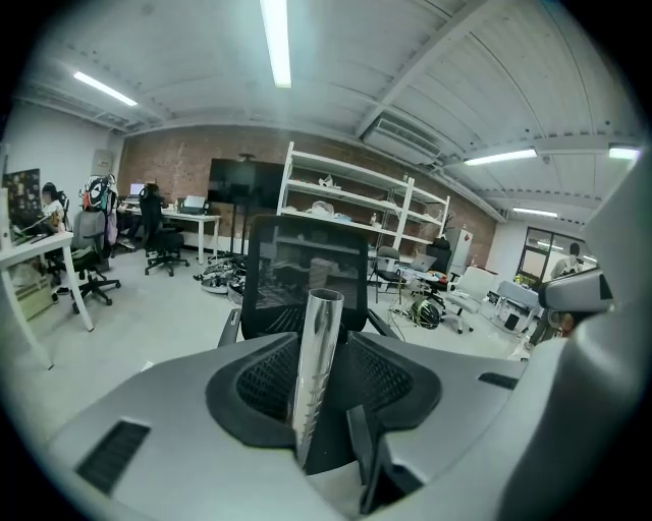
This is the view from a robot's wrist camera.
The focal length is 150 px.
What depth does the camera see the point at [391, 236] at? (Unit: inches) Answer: In camera coordinates, the point at [391, 236] has a depth of 129.4 inches.
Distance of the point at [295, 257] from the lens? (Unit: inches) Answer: The point at [295, 257] appears at a camera distance of 23.3 inches.
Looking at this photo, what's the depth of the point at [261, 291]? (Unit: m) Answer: The z-distance from the camera to the point at [261, 291] is 0.521 metres.
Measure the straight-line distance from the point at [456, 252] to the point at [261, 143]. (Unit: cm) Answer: The point at [456, 252] and the point at [261, 143] sit about 504.9 centimetres from each other.
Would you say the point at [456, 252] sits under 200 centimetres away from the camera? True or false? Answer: False
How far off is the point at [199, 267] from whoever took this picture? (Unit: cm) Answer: The distance between the lens and the point at [199, 267] is 212.5 centimetres.
